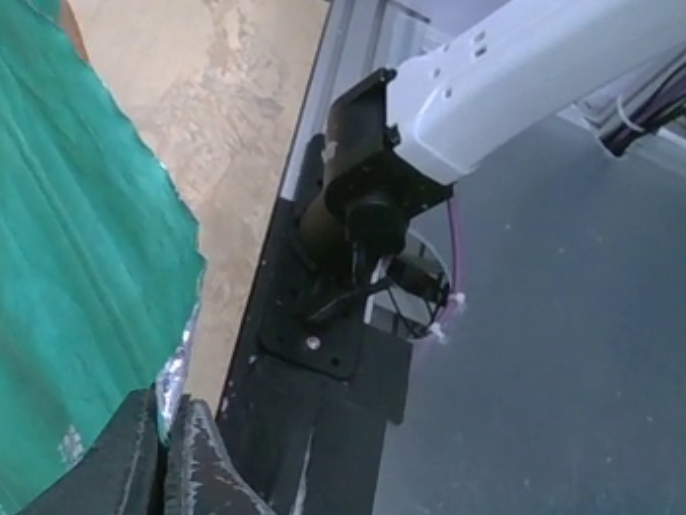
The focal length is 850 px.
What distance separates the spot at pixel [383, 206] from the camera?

It's about 0.519m away.

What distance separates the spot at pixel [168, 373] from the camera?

It's about 0.142m away.

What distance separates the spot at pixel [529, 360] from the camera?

It's about 0.671m away.

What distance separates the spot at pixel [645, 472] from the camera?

It's about 0.670m away.

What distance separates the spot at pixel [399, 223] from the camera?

It's about 0.534m away.

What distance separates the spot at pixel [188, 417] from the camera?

It's about 0.128m away.

